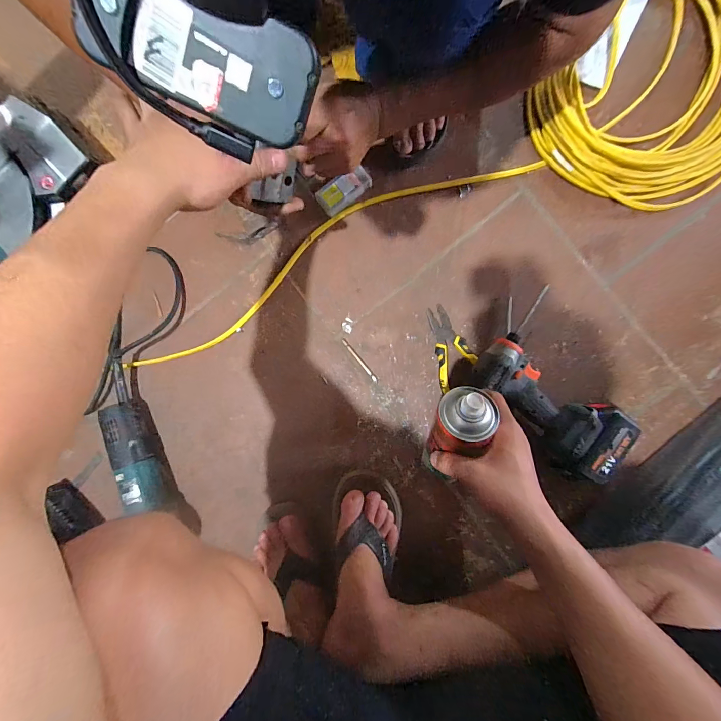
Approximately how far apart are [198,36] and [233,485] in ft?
1.989

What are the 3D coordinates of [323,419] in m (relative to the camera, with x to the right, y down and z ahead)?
(-0.065, 0.105, 0.606)

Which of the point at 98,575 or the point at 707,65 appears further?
the point at 707,65

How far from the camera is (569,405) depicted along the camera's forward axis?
1.644 feet

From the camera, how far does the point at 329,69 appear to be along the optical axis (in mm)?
597

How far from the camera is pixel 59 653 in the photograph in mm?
162

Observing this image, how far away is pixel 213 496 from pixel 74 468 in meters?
0.308

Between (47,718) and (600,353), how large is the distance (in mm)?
696

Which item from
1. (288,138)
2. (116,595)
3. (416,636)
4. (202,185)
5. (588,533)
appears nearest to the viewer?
(288,138)

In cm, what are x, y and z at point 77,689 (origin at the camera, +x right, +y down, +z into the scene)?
(-13.5, 15.7, 16.2)

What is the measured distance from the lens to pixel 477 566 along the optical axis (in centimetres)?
57.1

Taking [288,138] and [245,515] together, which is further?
[245,515]

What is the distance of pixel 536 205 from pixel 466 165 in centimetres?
13.7

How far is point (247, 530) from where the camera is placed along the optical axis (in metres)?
0.586

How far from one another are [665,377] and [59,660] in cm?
73.5

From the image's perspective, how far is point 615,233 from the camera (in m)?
0.554

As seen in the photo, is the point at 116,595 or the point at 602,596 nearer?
the point at 116,595

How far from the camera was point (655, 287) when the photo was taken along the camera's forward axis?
55.7 cm

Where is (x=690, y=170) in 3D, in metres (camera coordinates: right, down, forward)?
(0.505, -0.290, 0.521)

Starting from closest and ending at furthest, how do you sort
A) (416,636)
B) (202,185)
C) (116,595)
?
(116,595) → (202,185) → (416,636)

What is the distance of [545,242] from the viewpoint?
57.0 cm

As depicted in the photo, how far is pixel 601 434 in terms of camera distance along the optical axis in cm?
48.6

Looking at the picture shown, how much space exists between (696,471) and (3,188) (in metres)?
1.173
